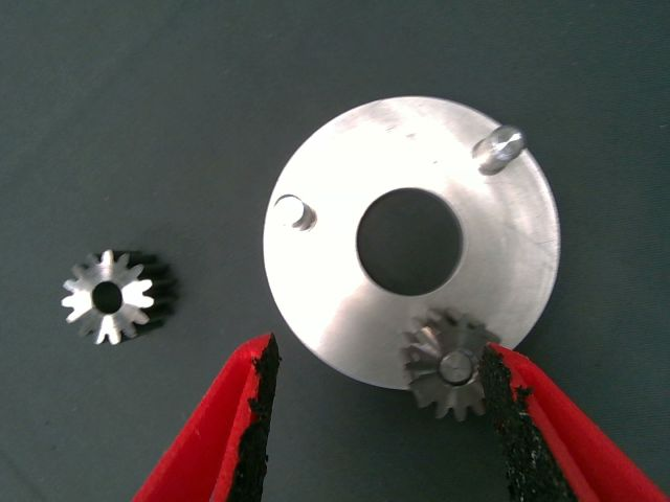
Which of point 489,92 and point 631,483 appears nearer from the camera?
point 631,483

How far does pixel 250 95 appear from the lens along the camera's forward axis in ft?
0.645

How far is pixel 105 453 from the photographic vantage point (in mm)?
199

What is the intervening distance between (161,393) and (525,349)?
176mm

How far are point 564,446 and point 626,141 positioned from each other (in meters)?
0.176

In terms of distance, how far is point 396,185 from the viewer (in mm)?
186

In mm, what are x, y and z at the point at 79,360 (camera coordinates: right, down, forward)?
(-131, 52, 201)

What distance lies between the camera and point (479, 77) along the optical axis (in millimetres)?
192

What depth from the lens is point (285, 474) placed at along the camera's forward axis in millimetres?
195

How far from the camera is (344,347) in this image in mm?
189

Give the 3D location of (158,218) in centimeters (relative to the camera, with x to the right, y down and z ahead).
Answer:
(-9.0, -1.8, 19.9)

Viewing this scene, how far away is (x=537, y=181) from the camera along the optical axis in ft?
0.597

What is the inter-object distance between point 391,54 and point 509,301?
0.423 feet

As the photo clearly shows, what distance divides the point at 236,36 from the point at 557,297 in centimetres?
19.9

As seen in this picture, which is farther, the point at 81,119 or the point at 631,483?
the point at 81,119

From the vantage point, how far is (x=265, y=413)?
76 mm
